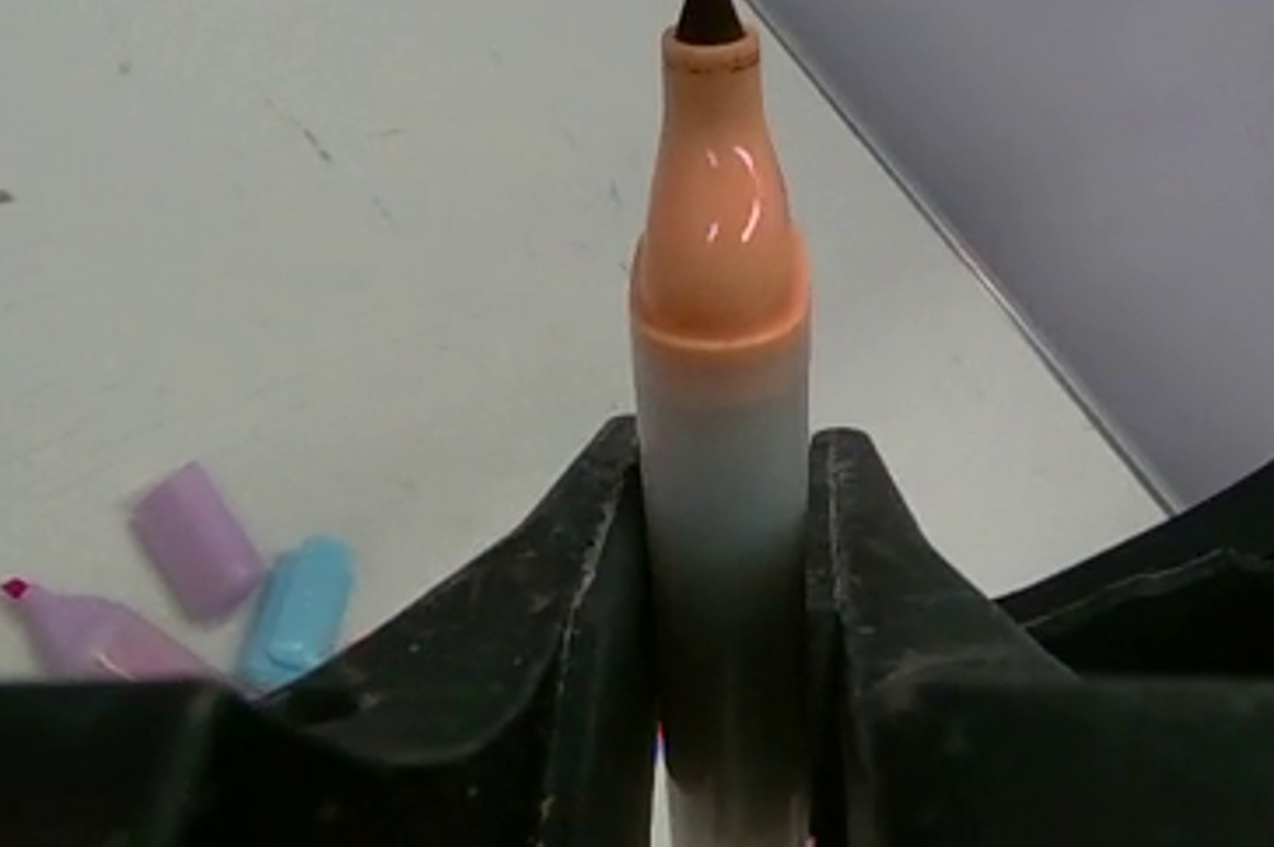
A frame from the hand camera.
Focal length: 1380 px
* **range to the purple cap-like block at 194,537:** 39.1 cm
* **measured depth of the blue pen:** 39.3 cm
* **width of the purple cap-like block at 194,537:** 2.5 cm
